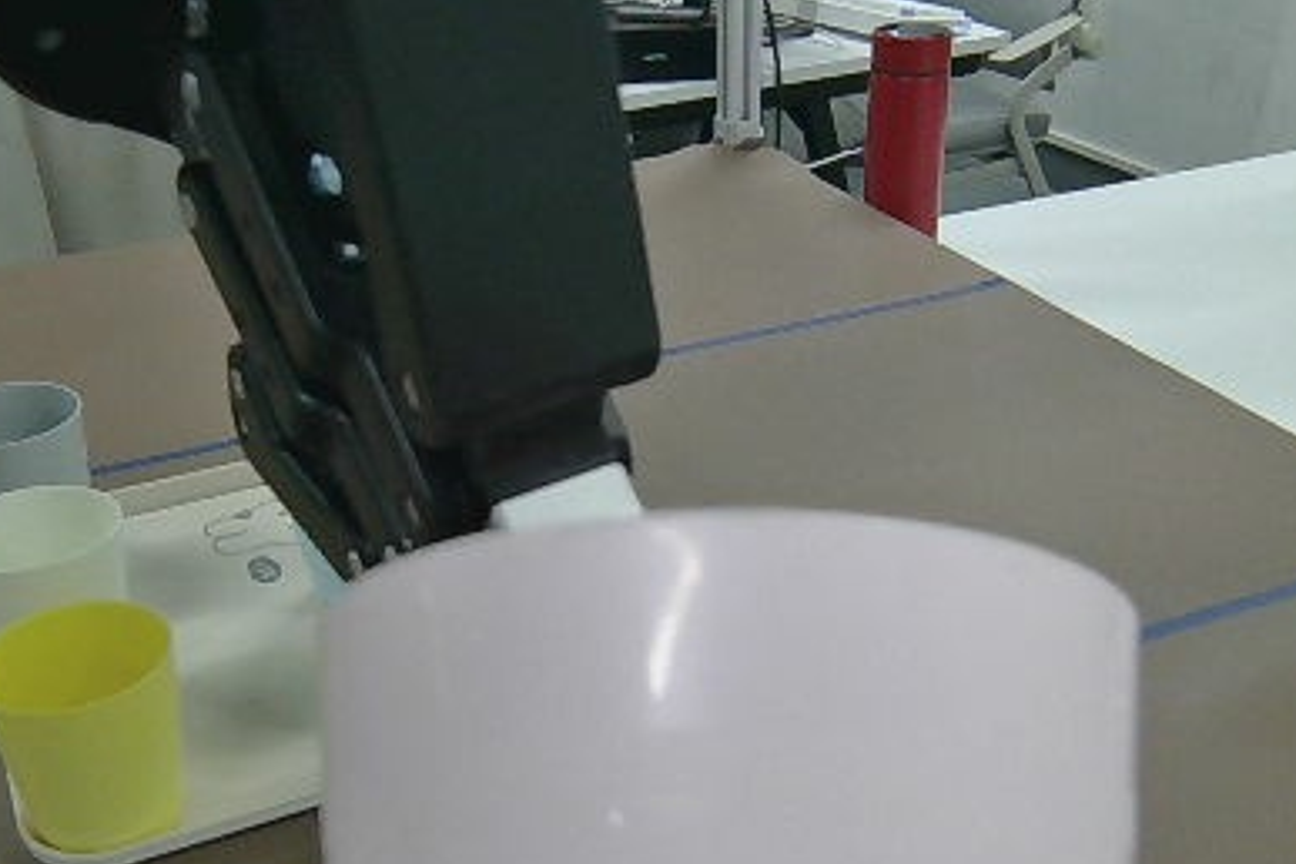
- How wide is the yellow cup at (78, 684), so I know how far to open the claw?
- 67 millimetres.
